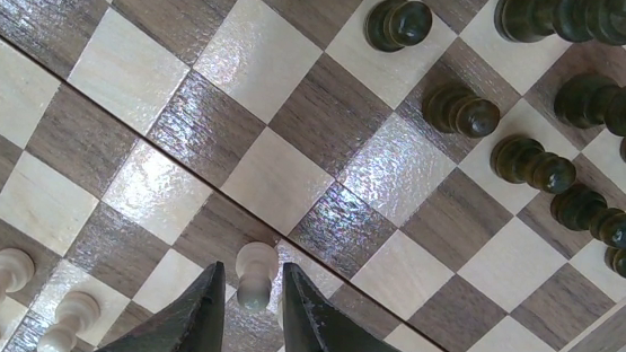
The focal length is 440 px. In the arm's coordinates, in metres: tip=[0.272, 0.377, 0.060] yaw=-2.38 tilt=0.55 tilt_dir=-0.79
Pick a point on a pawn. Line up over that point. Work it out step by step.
Pawn: pixel (10, 270)
Where the gripper would land: (253, 272)
Gap right in the picture ≈ -0.089 m
Gap up in the picture ≈ -0.005 m
Picture right, in the arm's axes = (cos(yaw), sin(yaw)) = (cos(-2.38), sin(-2.38)) = (-0.724, -0.690)
Picture up, in the arm's axes = (-sin(yaw), cos(yaw)) = (0.690, -0.724)
Move = gap right * picture right + gap up * picture up = -0.089 * (-0.724, -0.690) + (-0.005) * (0.690, -0.724) = (0.061, 0.065) m
Goal = tip + move = (0.272, 0.377) + (0.061, 0.065) = (0.333, 0.442) m
Length of the move = sqrt(0.061^2 + 0.065^2) = 0.089 m
Lined up before the move (within 0.02 m)? 0.089 >= 0.02, so no
